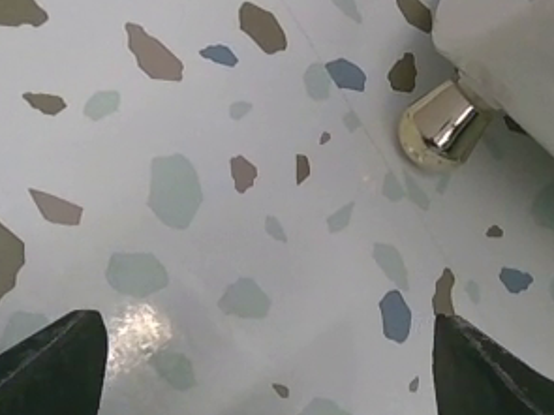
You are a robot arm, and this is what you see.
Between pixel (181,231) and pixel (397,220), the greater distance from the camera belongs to pixel (397,220).
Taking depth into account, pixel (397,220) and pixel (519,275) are 54 millimeters apart.
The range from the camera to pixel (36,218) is 177 millimeters.
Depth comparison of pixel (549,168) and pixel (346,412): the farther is pixel (549,168).
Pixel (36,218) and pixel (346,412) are 97 millimeters apart.
